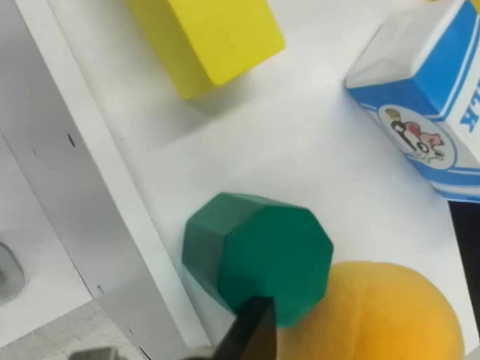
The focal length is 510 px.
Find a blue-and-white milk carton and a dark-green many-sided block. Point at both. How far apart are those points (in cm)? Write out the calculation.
Blue-and-white milk carton: pixel (433, 82), depth ≈ 17.8 cm
Dark-green many-sided block: pixel (256, 241), depth ≈ 15.1 cm
Offset in the image plane ≈ 8.1 cm
Depth offset = 17.8 - 15.1 = 2.7 cm
Distance = sqrt(offset in the image plane^2 + depth offset^2) = sqrt(8.1^2 + 2.7^2) = 8.5 cm
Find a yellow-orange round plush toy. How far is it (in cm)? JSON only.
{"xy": [371, 351], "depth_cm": 16.9}
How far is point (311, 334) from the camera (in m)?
0.178
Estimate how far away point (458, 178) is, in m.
0.213
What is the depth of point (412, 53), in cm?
17.7
